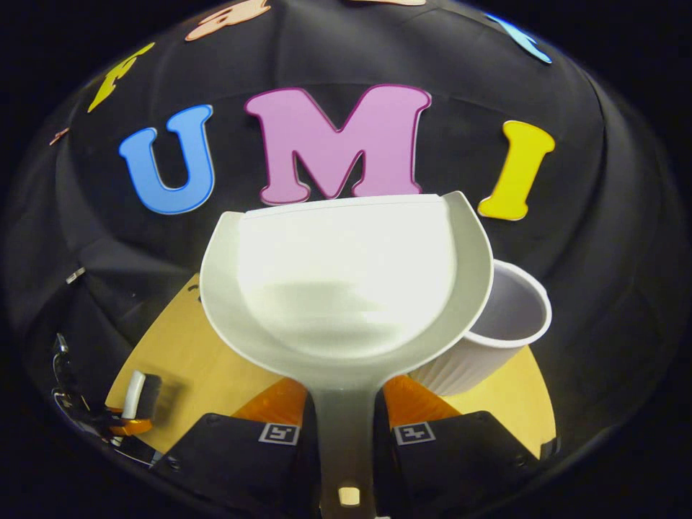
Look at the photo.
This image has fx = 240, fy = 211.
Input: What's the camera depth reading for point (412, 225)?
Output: approximately 175 millimetres
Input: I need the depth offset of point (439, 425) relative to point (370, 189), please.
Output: approximately -224 millimetres
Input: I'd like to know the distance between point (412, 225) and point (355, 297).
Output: approximately 77 millimetres
